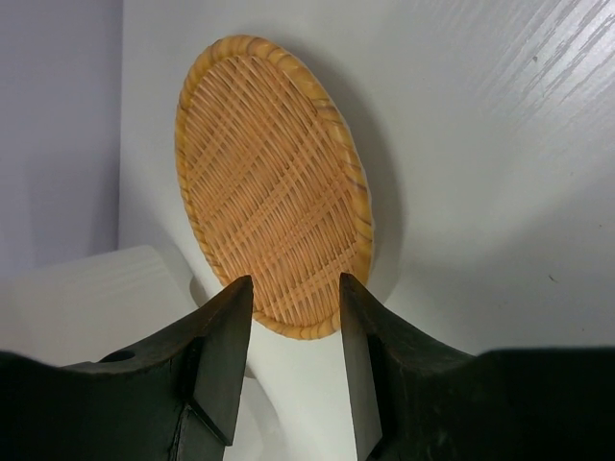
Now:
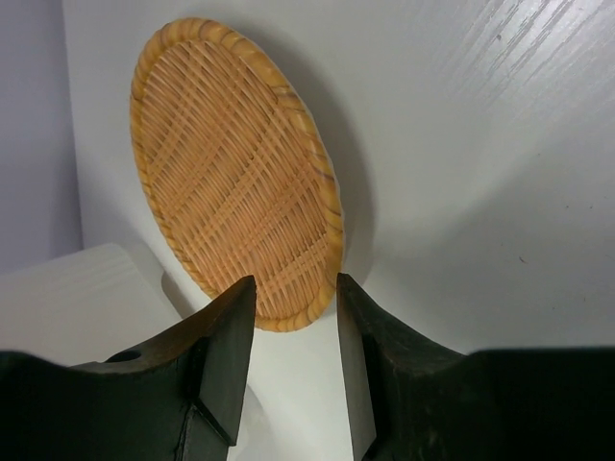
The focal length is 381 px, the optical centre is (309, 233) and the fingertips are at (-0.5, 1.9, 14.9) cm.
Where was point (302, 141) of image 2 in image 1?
[337, 152]
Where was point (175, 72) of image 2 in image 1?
[221, 85]
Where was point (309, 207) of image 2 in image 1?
[340, 217]
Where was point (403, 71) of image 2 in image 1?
[438, 89]
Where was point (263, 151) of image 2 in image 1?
[299, 161]
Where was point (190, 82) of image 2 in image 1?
[235, 94]
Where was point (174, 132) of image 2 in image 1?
[215, 140]
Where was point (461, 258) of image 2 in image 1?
[489, 274]
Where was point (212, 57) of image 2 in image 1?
[258, 71]
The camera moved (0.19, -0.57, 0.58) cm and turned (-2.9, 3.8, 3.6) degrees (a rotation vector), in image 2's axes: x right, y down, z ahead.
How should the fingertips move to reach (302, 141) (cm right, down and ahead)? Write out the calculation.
Same point in image 1: (337, 152)
Lens distortion: small
Without the rotation = (337, 152) rotated by (2.9, -3.8, -3.6) degrees = (306, 131)
Shift in y = 131 - 141 = -10 px
Pixels from centre = 131 - 233 = -102 px
Depth = (focal length × move down - pixels from centre × move ahead) / shift = (381 × (-0.57) - (-102) × 0.58) / (-10) = (-217.17 - (-59.16)) / (-10) = -158.01 / (-10) = 15.8 cm
Right of the camera = (x - centre x) × depth / focal length = (302 - 309) × 15.8 / 381 = -0.3 cm
Down from the camera = (y - centre y) × depth / focal length = (141 - 233) × 15.8 / 381 = -3.8 cm
From the fingertips = (right, down, depth) - fingertips = (-0.3, -3.8, 15.8) - (-0.5, 1.9, 14.9) = (0.2, -5.7, 0.9) cm
Between the fingers? no
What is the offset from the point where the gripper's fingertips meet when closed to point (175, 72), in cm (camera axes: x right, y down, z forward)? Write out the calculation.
Same point in image 1: (221, 85)
Lens distortion: small
Without the rotation = (221, 85) rotated by (2.9, -3.8, -3.6) degrees = (182, 66)
Shift in x = 182 - 175 = 7 px, too small to triangulate
Estimated depth ≈ 20.5 cm
Right of the camera = (x - centre x) × depth / focal length = (175 - 309) × 20.5 / 381 = -7.2 cm
Down from the camera = (y - centre y) × depth / focal length = (72 - 233) × 20.5 / 381 = -8.7 cm
From the fingertips = (right, down, depth) - fingertips = (-7.2, -8.7, 20.5) - (-0.5, 1.9, 14.9) = (-6.7, -10.6, 5.6) cm
Between the fingers? no
